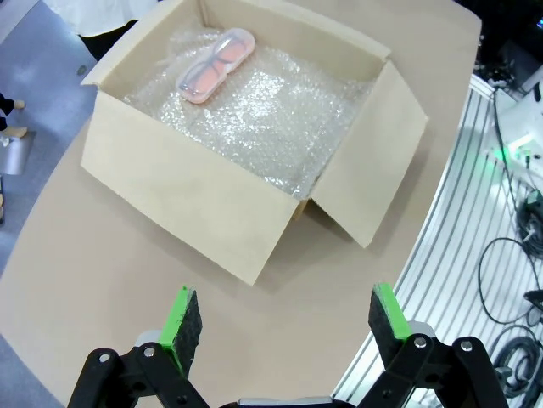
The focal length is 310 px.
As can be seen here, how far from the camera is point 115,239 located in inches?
17.14

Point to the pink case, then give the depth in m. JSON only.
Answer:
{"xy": [215, 65], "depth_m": 0.472}

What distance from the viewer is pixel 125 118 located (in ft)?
1.25

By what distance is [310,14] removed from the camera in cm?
42.8

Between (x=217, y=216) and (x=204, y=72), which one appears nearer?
(x=217, y=216)

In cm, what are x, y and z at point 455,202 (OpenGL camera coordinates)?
(41.3, 1.3, -60.7)

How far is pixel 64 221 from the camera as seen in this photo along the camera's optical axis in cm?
44.2

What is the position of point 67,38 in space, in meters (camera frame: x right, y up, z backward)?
(-1.567, 1.305, -1.732)

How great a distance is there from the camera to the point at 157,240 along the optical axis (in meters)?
0.43

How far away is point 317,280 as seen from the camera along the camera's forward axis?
420 mm

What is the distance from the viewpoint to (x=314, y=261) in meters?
0.43

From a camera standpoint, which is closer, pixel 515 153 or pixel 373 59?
pixel 373 59

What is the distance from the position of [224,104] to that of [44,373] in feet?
1.86

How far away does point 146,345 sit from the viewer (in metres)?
0.10

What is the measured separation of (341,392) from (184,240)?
405mm

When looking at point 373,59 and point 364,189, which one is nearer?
point 364,189

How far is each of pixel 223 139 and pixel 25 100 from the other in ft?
7.11

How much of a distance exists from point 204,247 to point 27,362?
424 mm
